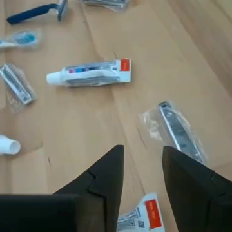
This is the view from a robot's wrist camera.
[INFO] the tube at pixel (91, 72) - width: 0.025 m
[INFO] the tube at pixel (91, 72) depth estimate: 0.235 m
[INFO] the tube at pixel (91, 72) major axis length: 0.102 m
